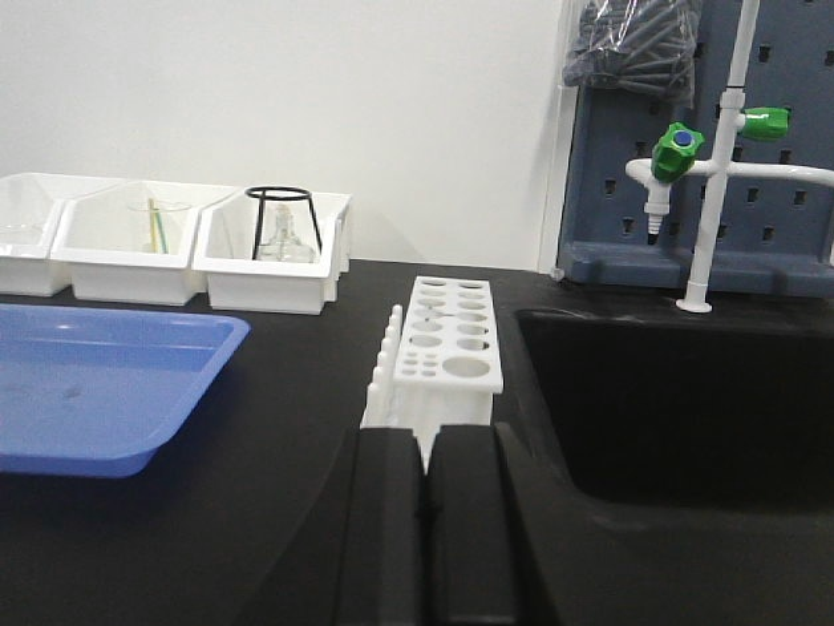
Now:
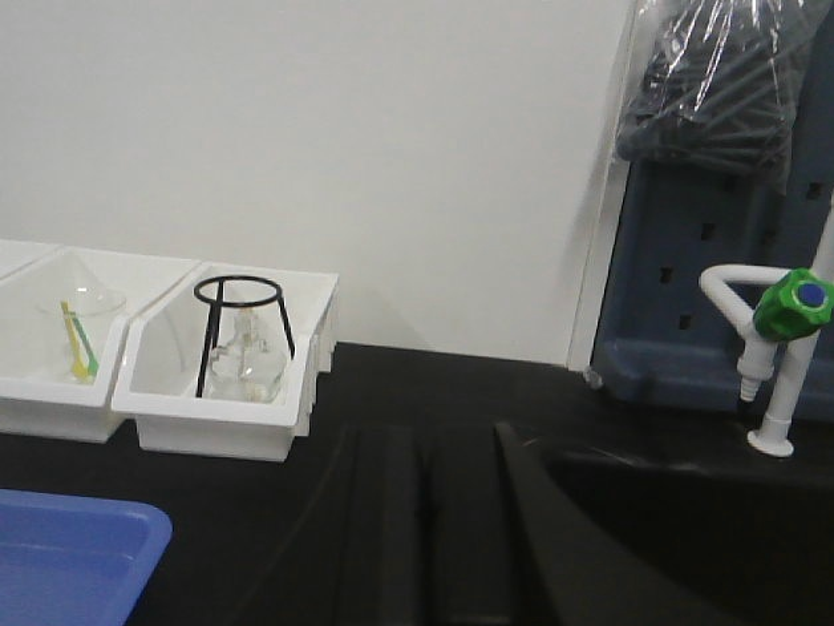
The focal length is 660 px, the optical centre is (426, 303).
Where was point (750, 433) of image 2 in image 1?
[678, 301]
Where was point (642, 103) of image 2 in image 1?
[579, 41]
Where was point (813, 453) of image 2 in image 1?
[727, 312]
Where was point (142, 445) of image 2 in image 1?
[212, 304]
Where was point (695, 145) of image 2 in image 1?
[620, 73]
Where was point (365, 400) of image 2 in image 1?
[377, 287]
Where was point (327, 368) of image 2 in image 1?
[345, 269]
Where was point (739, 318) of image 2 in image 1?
[646, 178]
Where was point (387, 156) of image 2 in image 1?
[386, 101]
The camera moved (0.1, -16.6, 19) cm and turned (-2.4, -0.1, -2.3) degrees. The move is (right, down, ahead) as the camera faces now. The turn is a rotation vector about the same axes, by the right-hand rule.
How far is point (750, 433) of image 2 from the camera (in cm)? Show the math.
Match in image 1: (678, 301)
Lens distortion: small
Corrected for the turn = (678, 301) rotated by (2.4, 0.1, 2.3) degrees = (680, 283)
Disparity in y = 283 - 433 = -150 px
Pixels from centre = 283 - 303 = -20 px
Depth = (focal length * move down - pixels from centre * move ahead) / disparity = (660 * (-16.6) - (-20) * 19) / (-150) = (-10956 - (-380)) / (-150) = -10576 / (-150) = 70.5 cm
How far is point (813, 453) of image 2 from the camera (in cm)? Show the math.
Match in image 1: (727, 312)
Lens distortion: small
Corrected for the turn = (727, 312) rotated by (2.4, 0.1, 2.3) degrees = (728, 296)
Disparity in y = 296 - 453 = -157 px
Pixels from centre = 296 - 303 = -7 px
Depth = (focal length * move down - pixels from centre * move ahead) / disparity = (660 * (-16.6) - (-7) * 19) / (-157) = (-10956 - (-133)) / (-157) = -10823 / (-157) = 68.9 cm
